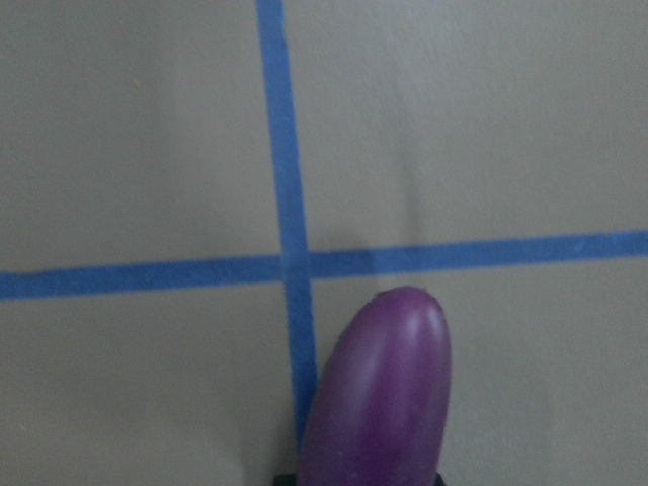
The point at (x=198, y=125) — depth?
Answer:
163 millimeters
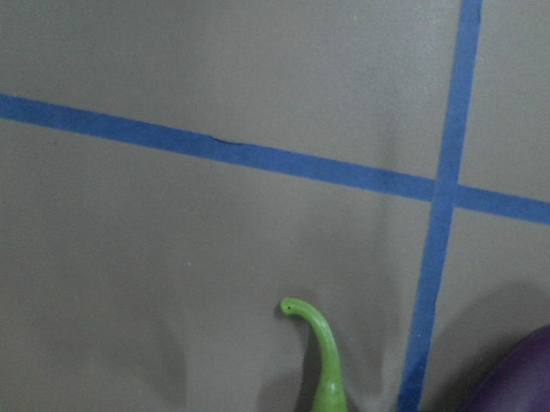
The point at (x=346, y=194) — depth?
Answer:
170 millimeters
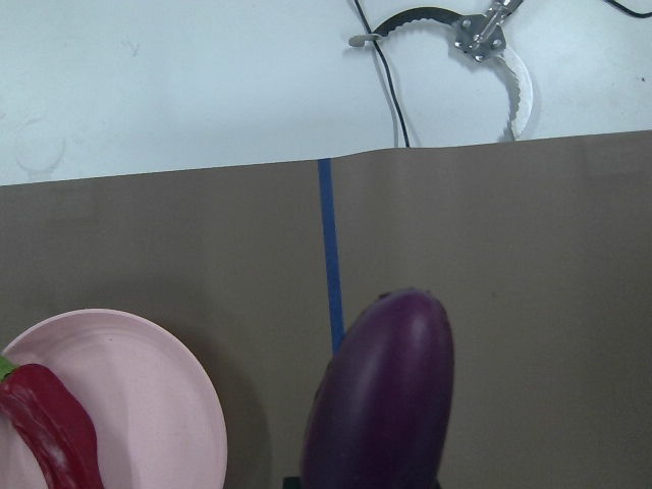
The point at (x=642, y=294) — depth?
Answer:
345 millimeters
